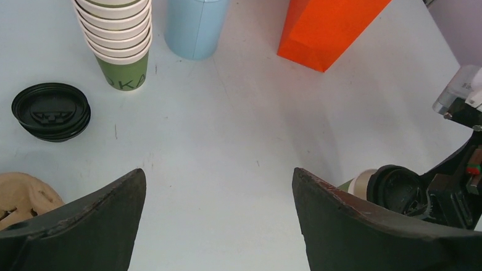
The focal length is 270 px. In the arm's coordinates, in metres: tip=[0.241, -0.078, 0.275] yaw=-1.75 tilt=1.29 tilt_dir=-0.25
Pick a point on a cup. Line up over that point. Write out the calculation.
Cup: at (124, 70)
Going straight down, the gripper lands at: (182, 223)
Gap right in the image: about -0.098 m
Gap up in the image: about 0.203 m
Image right, in the arm's axes = (cos(yaw), sin(yaw)) = (cos(-1.75), sin(-1.75)) = (-0.178, -0.984)
Image up, in the arm's axes = (-sin(yaw), cos(yaw)) = (0.984, -0.178)
Move = gap right * image right + gap up * image up = -0.098 * (-0.178, -0.984) + 0.203 * (0.984, -0.178) = (0.217, 0.060) m
Goal = tip + move = (0.241, -0.078) + (0.217, 0.060) = (0.458, -0.018) m
Distance to move = sqrt(0.217^2 + 0.060^2) = 0.225 m
Lined up already (within 0.02 m)? 0.225 >= 0.02, so no
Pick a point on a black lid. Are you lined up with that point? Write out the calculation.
Black lid: at (50, 105)
Going straight down, the gripper lands at: (182, 223)
Gap right in the image: about -0.202 m
Gap up in the image: about 0.159 m
Image right, in the arm's axes = (cos(yaw), sin(yaw)) = (cos(-1.75), sin(-1.75)) = (-0.178, -0.984)
Image up, in the arm's axes = (-sin(yaw), cos(yaw)) = (0.984, -0.178)
Move = gap right * image right + gap up * image up = -0.202 * (-0.178, -0.984) + 0.159 * (0.984, -0.178) = (0.192, 0.170) m
Goal = tip + move = (0.241, -0.078) + (0.192, 0.170) = (0.433, 0.092) m
Distance to move = sqrt(0.192^2 + 0.170^2) = 0.256 m
Lined up (within 0.02 m)? 0.256 >= 0.02, so no
